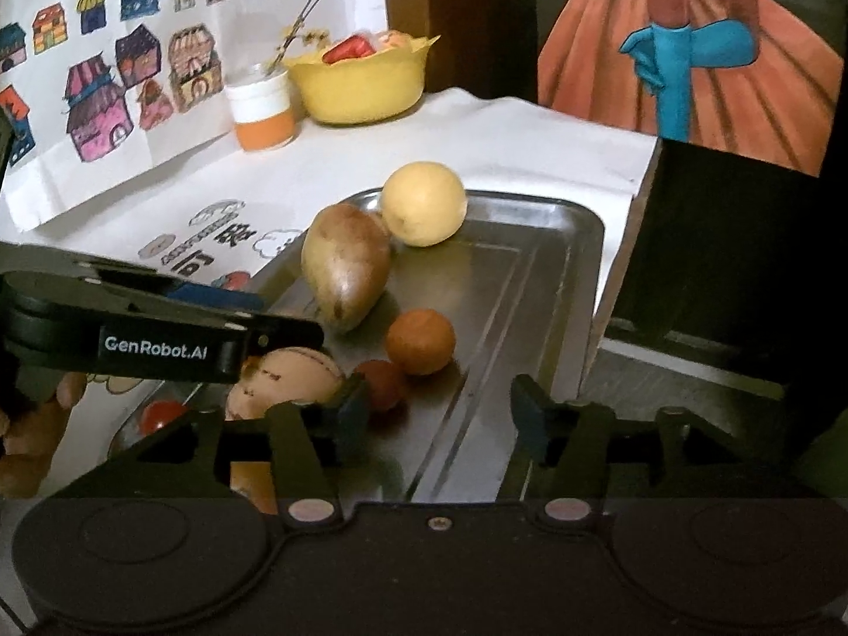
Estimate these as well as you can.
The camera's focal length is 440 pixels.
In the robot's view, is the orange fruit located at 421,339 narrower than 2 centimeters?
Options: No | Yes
No
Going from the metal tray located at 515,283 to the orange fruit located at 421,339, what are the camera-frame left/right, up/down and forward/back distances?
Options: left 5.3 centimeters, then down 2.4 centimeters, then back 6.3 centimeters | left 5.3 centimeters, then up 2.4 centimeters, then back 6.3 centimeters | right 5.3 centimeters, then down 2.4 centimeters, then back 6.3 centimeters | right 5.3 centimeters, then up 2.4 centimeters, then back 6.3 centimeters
left 5.3 centimeters, then down 2.4 centimeters, then back 6.3 centimeters
